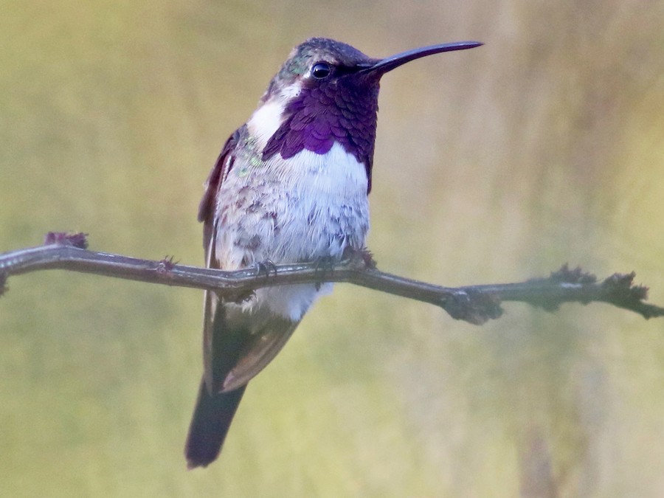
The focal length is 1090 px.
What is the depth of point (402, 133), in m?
0.20
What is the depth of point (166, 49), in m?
0.20
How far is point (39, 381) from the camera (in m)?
0.16
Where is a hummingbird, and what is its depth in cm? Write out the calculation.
Position in the image: (285, 212)
Edge pixels: (187, 462), (350, 46)
Size in the image = √((350 − 187)² + (462 − 46)²) = 447 px
Actual size ≈ 7.5 cm
Distance from the camera = focal length × actual size ÷ size in the image = 1090 × 7.5 ÷ 447 = 18.3 cm
